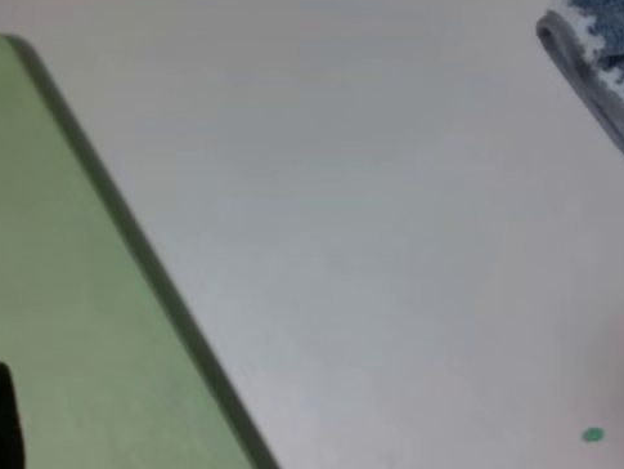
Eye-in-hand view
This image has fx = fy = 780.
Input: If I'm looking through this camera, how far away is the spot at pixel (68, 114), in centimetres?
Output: 47.6cm.
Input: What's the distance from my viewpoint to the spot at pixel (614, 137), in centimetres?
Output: 36.7cm.
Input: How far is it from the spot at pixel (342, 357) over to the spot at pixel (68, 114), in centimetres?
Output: 22.9cm.
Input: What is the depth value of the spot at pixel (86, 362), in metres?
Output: 0.435m.
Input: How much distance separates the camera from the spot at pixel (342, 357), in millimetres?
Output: 391mm.
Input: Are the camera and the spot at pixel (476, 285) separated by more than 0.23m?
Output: Yes.
